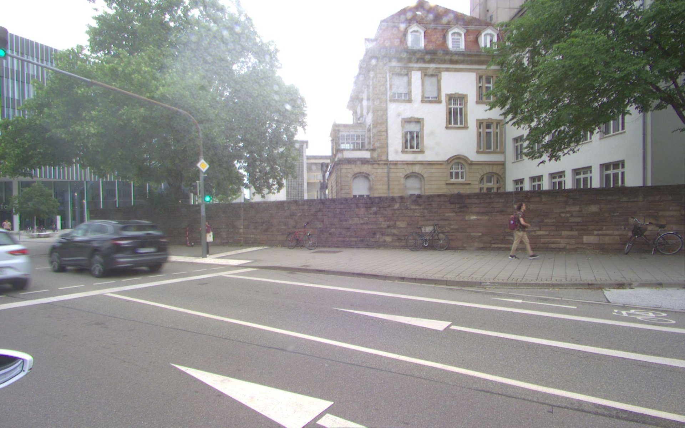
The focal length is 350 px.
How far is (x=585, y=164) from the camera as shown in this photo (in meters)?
22.5

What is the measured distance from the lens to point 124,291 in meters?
7.64

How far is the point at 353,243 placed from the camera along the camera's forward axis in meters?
16.2

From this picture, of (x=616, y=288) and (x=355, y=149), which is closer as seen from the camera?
(x=616, y=288)

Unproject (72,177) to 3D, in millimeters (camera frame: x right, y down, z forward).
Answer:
(-44286, -6841, 57365)

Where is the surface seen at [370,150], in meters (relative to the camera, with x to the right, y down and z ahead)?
(2.39, -5.87, 30.65)

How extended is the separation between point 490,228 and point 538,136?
370 centimetres

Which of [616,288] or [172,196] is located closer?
[616,288]

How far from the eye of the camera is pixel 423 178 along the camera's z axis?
31.2 m

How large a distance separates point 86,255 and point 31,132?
12.4 metres

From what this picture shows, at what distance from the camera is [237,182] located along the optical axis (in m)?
27.4

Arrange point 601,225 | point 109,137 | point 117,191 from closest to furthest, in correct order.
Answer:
point 601,225, point 109,137, point 117,191

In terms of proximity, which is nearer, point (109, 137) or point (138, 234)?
point (138, 234)

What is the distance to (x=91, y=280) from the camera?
925 centimetres

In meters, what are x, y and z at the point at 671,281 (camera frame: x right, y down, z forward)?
(7.62, 1.36, 8.12)

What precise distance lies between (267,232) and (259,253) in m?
2.72

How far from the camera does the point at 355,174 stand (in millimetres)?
30538

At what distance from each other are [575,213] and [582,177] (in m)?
12.8

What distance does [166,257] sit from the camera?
10.2 metres

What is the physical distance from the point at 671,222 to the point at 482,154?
20741 millimetres

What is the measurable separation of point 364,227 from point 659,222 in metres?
10.6

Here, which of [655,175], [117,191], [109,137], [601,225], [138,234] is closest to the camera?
[138,234]

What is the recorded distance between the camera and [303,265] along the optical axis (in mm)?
11477
